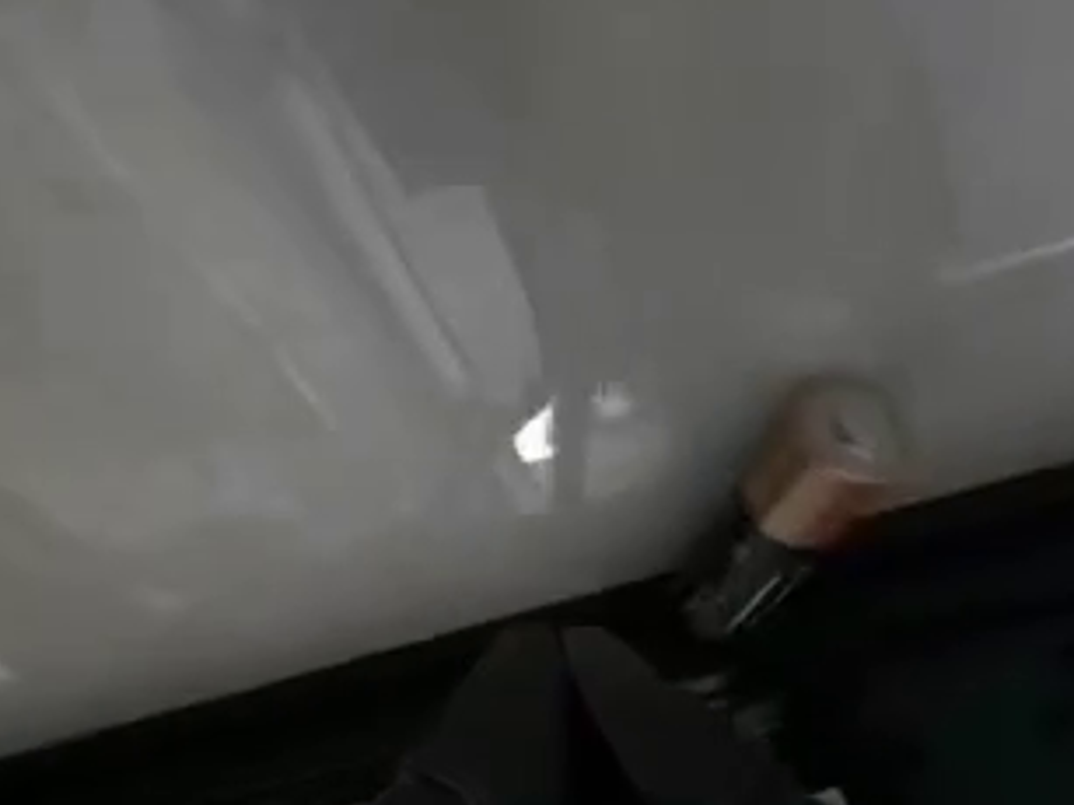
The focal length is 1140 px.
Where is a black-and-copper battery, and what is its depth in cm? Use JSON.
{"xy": [820, 484], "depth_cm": 13.3}
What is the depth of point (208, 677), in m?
0.173
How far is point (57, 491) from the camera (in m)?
0.122
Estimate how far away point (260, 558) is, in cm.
14.3
